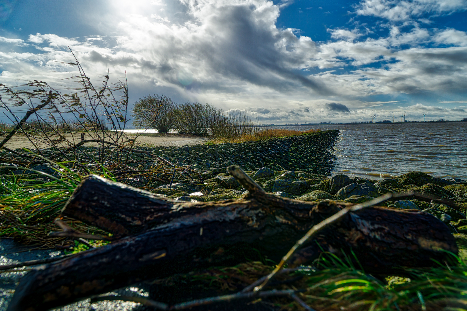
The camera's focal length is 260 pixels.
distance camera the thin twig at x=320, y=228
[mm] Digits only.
717
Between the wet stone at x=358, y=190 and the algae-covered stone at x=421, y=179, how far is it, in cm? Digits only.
93.7
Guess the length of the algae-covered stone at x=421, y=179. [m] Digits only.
0.501
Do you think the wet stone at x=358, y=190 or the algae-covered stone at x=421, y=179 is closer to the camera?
wet stone
